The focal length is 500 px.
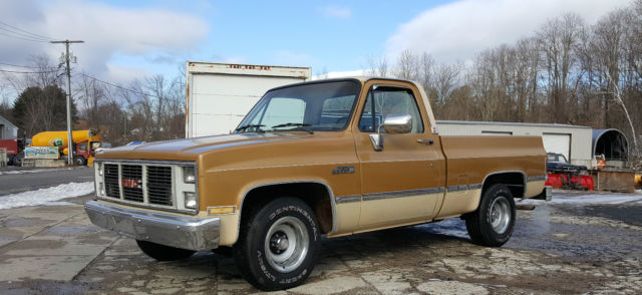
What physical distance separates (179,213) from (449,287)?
2391mm

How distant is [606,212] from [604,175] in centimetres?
708

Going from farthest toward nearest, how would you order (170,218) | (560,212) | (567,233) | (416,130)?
1. (560,212)
2. (567,233)
3. (416,130)
4. (170,218)

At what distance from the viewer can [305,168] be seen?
420 centimetres

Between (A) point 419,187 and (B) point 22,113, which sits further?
(B) point 22,113

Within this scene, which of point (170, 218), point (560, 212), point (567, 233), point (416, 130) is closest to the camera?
point (170, 218)

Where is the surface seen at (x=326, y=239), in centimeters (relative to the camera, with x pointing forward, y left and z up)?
(676, -7, -124)

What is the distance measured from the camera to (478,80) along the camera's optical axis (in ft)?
167

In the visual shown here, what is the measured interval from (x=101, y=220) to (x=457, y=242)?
14.4 feet

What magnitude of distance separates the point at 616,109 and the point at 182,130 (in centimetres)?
3795

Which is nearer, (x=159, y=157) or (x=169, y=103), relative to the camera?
(x=159, y=157)

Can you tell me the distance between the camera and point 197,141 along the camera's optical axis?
171 inches

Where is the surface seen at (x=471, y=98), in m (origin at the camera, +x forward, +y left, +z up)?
(49.38, -14.96, 4.82)

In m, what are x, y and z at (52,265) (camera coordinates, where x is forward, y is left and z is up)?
(5.16, 2.78, -1.22)

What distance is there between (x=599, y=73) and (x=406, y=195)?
49043 millimetres

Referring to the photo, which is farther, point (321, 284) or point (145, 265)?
point (145, 265)

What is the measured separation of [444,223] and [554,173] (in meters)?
10.5

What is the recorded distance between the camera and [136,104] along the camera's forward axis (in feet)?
181

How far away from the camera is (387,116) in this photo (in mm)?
4629

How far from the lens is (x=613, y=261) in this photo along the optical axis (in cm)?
552

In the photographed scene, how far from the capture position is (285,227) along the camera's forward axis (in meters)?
4.23

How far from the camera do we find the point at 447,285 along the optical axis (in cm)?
442

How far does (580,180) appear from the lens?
16.2 metres
